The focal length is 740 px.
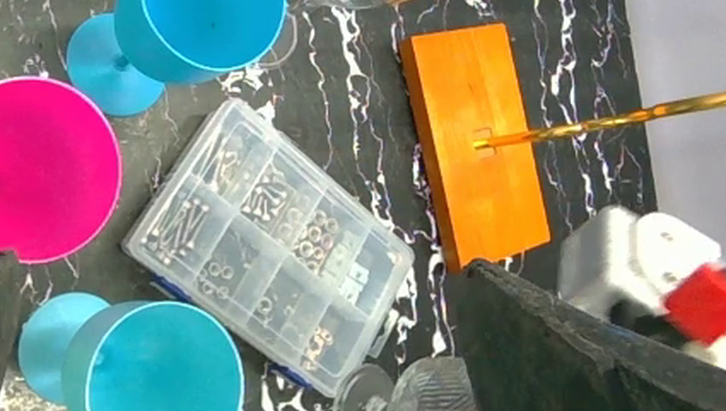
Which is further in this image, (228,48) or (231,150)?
(231,150)

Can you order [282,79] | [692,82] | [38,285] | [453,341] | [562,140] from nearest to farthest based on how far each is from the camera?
[38,285], [282,79], [453,341], [562,140], [692,82]

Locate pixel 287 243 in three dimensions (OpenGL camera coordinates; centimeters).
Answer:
(-5.6, -2.7, -54.1)

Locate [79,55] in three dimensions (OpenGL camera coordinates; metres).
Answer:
(-0.195, 0.104, -0.484)

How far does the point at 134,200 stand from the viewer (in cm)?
50.8

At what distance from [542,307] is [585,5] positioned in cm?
77.7

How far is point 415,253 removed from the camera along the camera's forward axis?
0.665m

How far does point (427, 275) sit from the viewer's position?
0.673 m

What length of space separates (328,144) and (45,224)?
0.294 metres

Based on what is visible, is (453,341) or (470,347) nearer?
(470,347)

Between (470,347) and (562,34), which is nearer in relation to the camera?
(470,347)

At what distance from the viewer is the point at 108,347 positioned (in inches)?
16.13

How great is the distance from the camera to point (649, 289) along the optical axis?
250 millimetres

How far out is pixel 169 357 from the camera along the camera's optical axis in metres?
0.394

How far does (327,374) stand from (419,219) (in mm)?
179

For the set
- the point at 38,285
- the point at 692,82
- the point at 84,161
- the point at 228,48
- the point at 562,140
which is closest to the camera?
the point at 84,161

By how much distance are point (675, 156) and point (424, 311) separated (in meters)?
0.397

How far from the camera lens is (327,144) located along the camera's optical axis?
24.15 inches

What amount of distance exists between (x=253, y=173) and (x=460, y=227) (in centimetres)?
22.1

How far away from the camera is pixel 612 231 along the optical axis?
0.864 feet

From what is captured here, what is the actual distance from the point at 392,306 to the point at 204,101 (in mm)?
240

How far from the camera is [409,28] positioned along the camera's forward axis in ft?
2.216

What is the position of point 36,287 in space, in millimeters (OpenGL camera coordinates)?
(-215, -55, -463)
